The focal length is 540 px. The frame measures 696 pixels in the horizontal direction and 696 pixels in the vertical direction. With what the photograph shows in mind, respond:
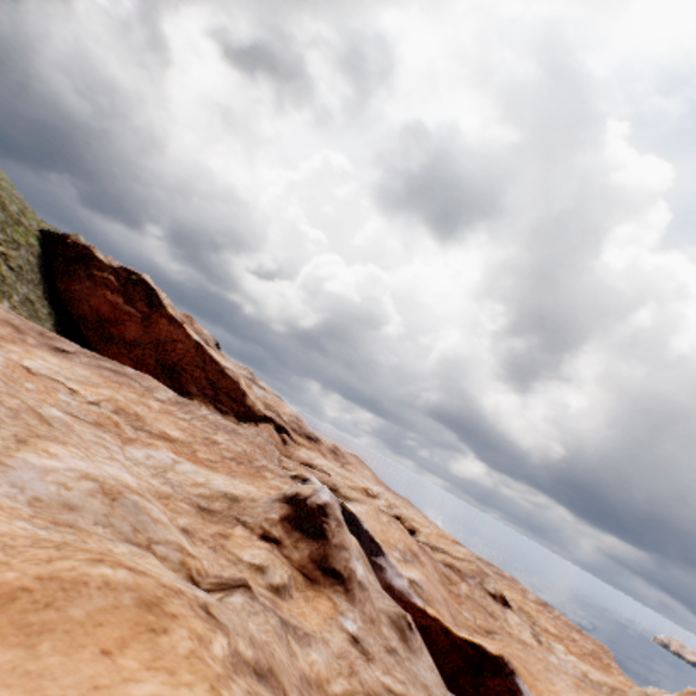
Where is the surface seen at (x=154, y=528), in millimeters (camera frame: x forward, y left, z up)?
(13846, 5198, -4877)

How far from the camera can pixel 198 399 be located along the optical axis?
156 feet

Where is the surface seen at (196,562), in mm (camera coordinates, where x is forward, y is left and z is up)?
(13958, 4115, -5855)

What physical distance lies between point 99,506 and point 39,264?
39.1m

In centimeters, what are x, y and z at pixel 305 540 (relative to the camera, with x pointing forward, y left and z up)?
(2046, 170, -762)

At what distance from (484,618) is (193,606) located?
30872mm

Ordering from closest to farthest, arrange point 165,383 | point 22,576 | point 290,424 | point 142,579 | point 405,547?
point 22,576 → point 142,579 → point 405,547 → point 165,383 → point 290,424

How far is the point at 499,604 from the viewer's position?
37767mm

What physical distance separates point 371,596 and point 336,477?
30.3m

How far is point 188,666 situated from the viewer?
718cm

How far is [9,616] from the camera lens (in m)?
6.59

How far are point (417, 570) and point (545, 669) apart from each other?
10646 mm

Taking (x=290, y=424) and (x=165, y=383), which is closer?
(x=165, y=383)

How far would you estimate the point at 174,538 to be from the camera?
14.0 m

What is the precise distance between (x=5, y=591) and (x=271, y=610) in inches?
342

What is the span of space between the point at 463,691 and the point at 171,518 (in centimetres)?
1860

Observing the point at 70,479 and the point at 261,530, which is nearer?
the point at 70,479

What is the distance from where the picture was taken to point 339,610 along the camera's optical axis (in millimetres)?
18180

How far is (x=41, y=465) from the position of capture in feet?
43.3

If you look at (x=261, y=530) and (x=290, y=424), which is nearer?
(x=261, y=530)

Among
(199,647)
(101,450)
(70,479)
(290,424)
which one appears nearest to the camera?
(199,647)

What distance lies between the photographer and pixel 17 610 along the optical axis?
6.76 meters

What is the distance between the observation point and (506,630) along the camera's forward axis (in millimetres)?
34816
